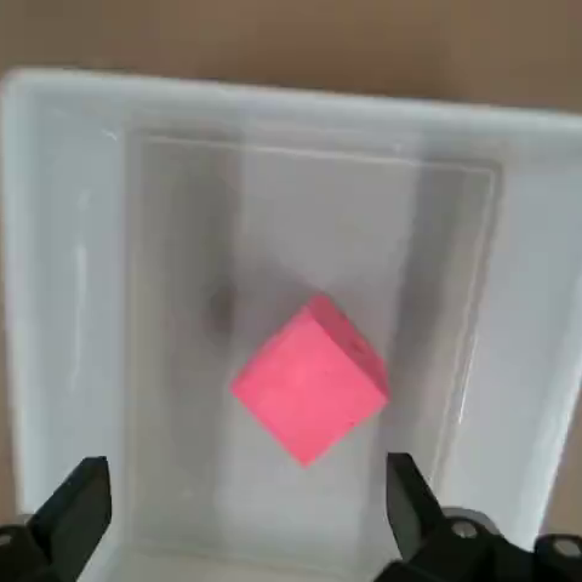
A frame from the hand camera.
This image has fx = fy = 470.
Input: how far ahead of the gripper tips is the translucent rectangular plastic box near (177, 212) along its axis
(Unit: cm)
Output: Roughly 13.7 cm ahead of the tips.
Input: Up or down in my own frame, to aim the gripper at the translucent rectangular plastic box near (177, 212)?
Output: Go up.
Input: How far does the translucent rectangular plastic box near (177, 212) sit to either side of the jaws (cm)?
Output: From here, 5.2 cm to the left.
